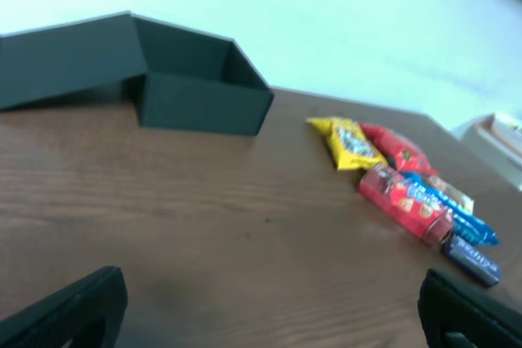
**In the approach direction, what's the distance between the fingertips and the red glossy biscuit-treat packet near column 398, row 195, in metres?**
0.339 m

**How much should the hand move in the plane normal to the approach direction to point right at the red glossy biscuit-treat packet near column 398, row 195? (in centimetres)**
right by 19.0 cm; down by 16.9 cm

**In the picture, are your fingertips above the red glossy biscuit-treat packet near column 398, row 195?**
no

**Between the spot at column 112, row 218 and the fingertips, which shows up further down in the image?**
the fingertips

